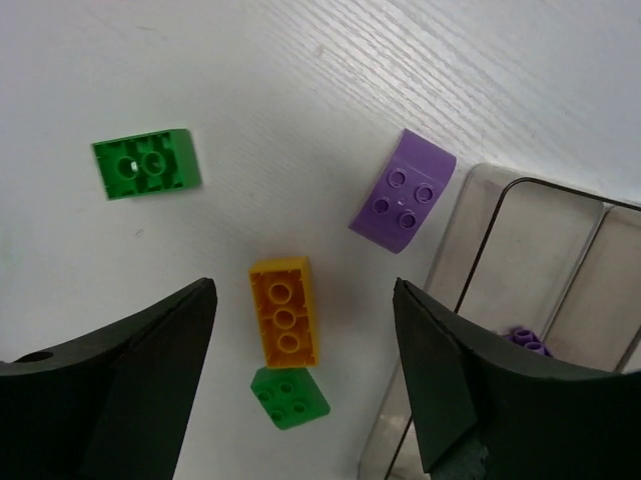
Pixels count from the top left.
(1) Which direction, right or left, would a robot push the purple brick at (415, 177) to get it to the green brick at (154, 162)?
Solution: left
(2) Which way along the image's horizontal axis does the green brick at (154, 162) need to go to meet the orange-yellow brick at (281, 280)? Reply with left or right.
Solution: right
(3) On screen, must the purple brick at (415, 177) move down or up to reach the orange-yellow brick at (281, 280)?
Solution: down
